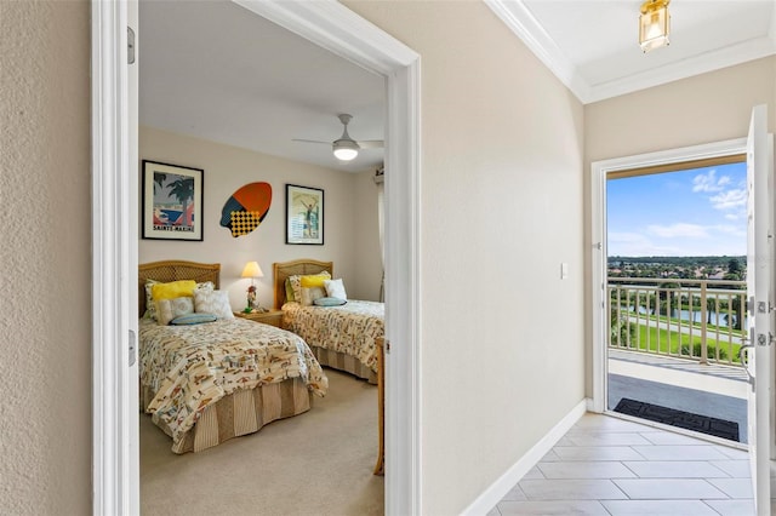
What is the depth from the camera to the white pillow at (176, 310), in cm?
380.2
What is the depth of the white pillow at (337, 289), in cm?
525.8
